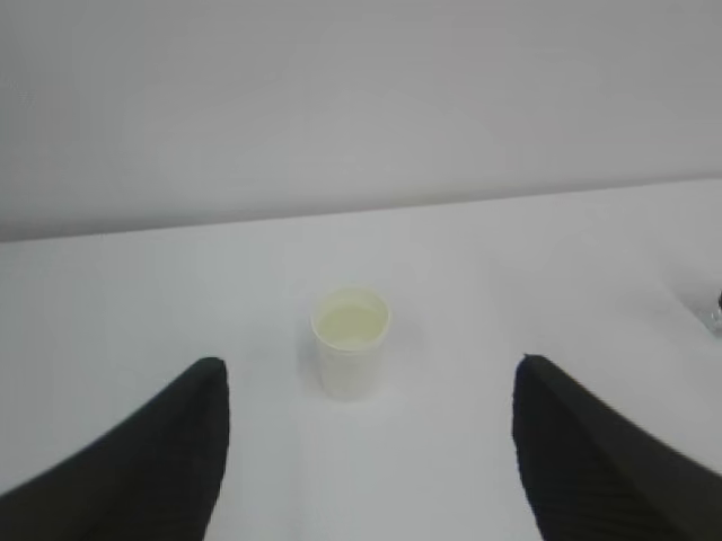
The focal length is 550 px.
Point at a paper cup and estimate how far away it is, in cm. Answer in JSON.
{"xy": [352, 318], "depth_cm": 49.4}
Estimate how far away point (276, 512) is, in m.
0.42
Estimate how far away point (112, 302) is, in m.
0.59
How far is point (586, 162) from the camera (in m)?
0.77
